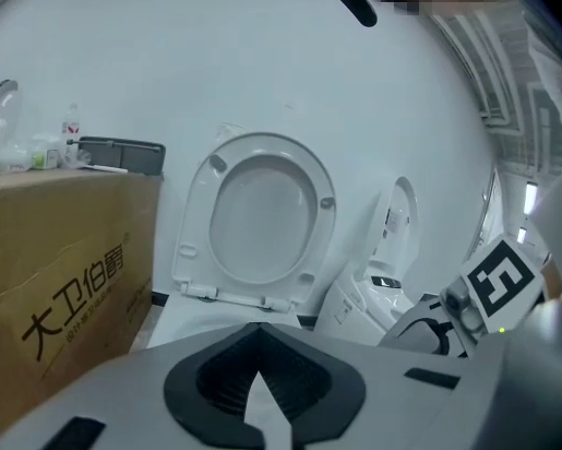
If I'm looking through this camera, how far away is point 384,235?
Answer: 77.2 cm
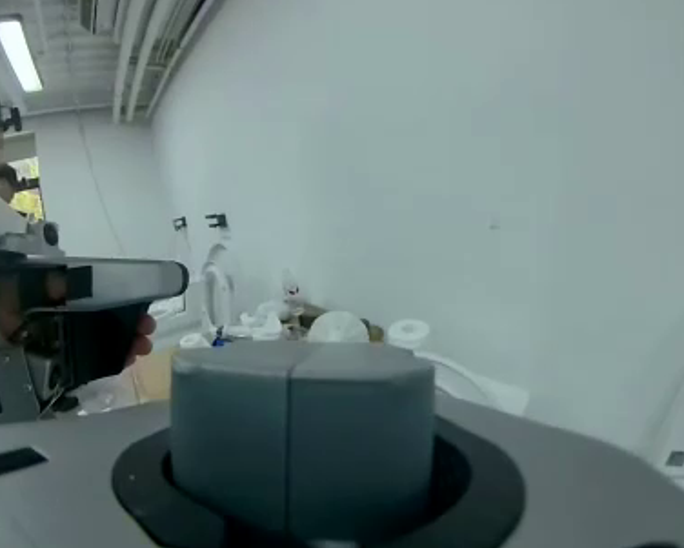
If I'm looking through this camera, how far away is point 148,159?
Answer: 274.8 cm
